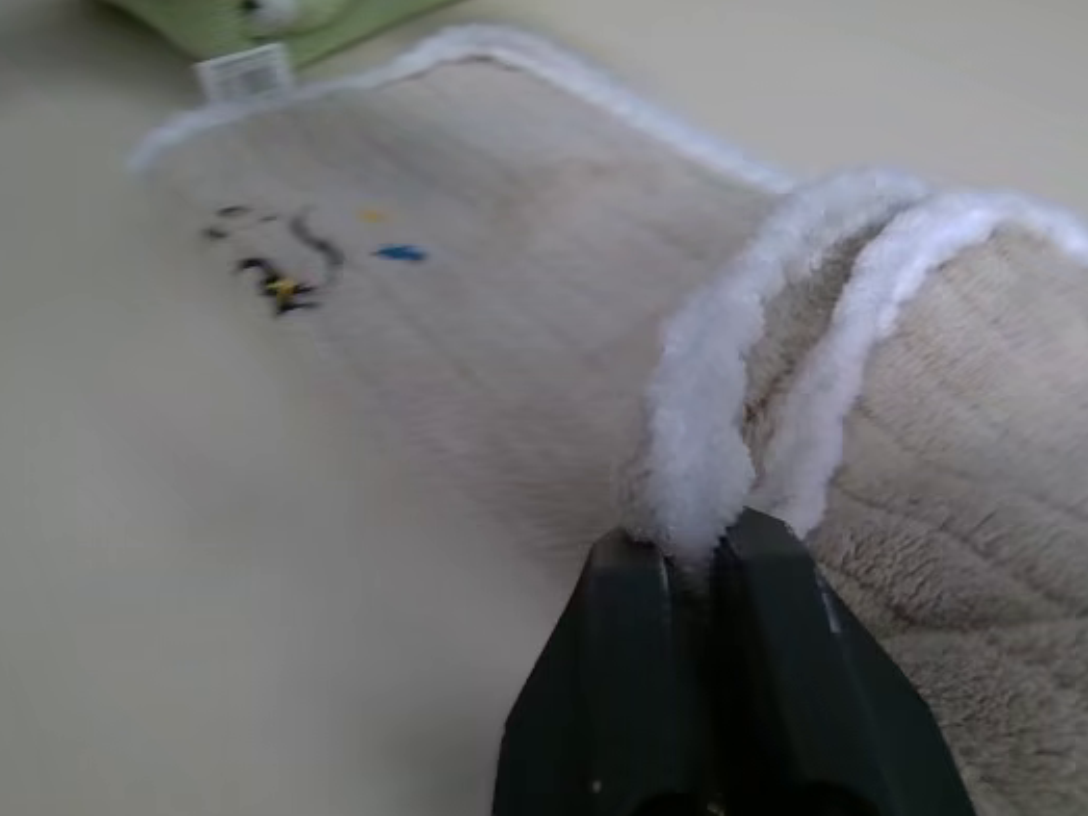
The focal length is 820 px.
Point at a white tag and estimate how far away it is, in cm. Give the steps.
Pixel: (256, 75)
Endpoints: (204, 89), (289, 67)
Size in the image = √((289 − 204)² + (89 − 67)²) = 88 px
True size ≈ 2.6 cm
Depth = focal length × true size / size in the image = 820 × 2.6 / 88 = 24.2 cm
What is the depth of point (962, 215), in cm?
12.0
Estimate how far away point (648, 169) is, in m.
0.207
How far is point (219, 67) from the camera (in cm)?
24.6
